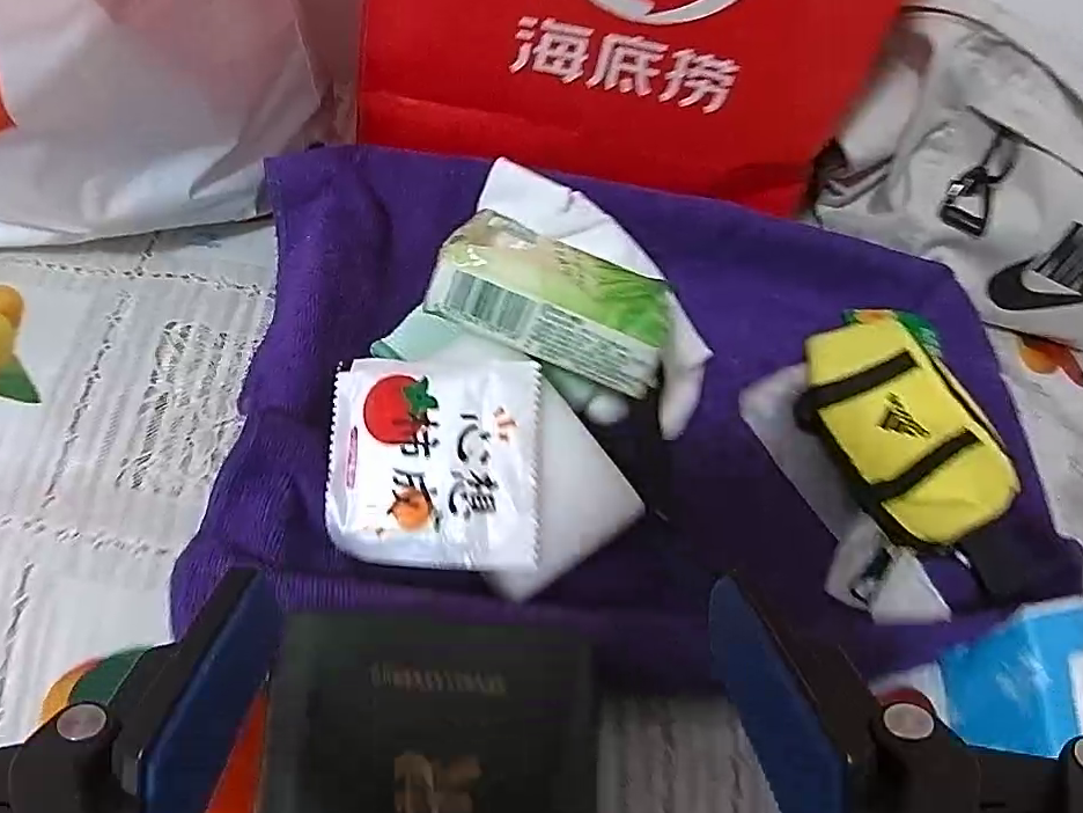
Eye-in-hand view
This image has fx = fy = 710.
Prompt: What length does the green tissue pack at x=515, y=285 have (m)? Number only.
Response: 0.072

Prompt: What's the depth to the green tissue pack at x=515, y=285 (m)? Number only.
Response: 0.209

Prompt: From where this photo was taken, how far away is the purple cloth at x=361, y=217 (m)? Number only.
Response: 0.273

